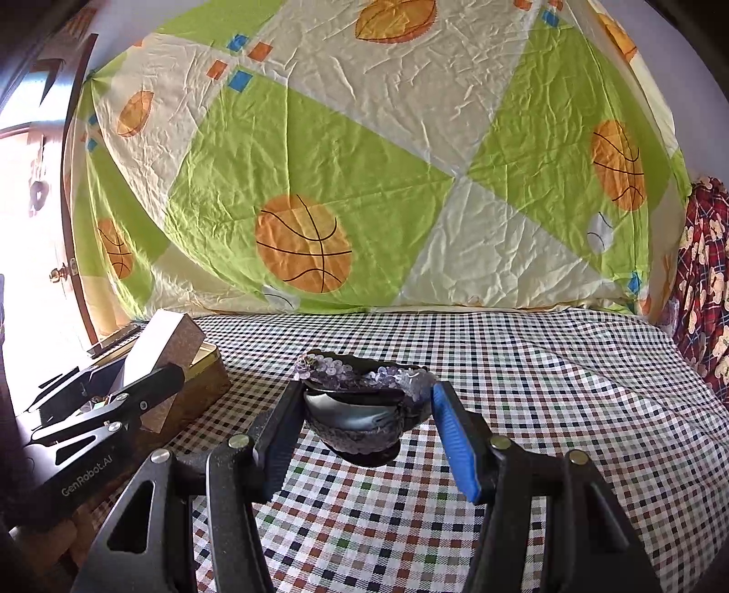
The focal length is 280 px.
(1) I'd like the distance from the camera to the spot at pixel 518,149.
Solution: 30.5 cm
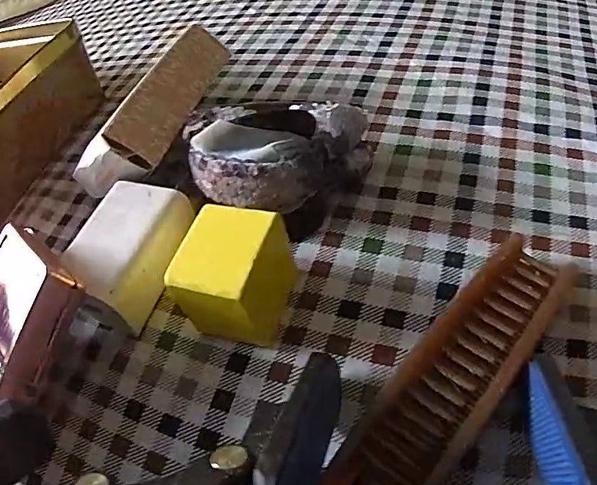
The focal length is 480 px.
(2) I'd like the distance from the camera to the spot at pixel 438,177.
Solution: 16.8 cm
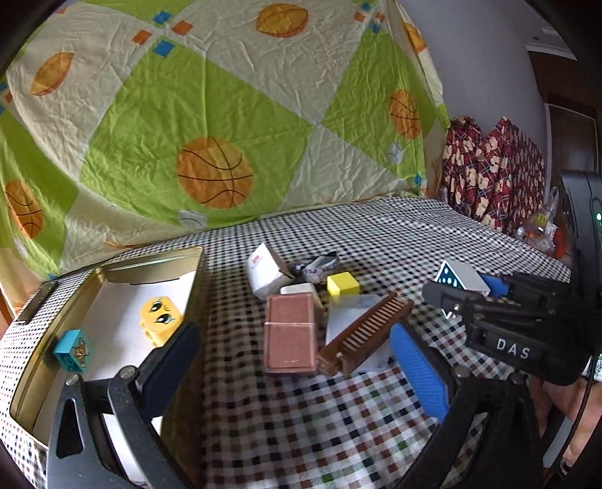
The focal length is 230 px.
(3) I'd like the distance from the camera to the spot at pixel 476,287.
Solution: 13.1 cm
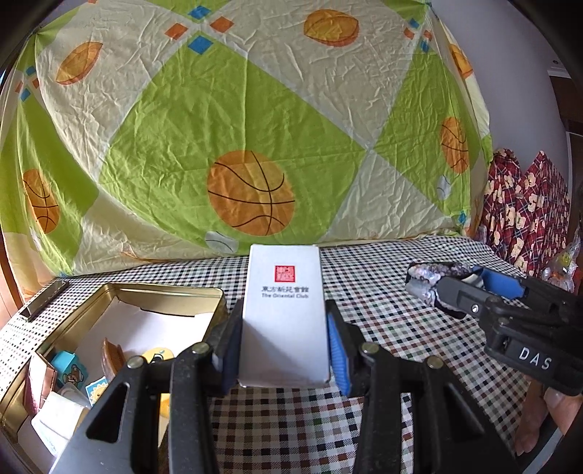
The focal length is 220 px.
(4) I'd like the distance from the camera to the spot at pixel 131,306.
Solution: 25.7 cm
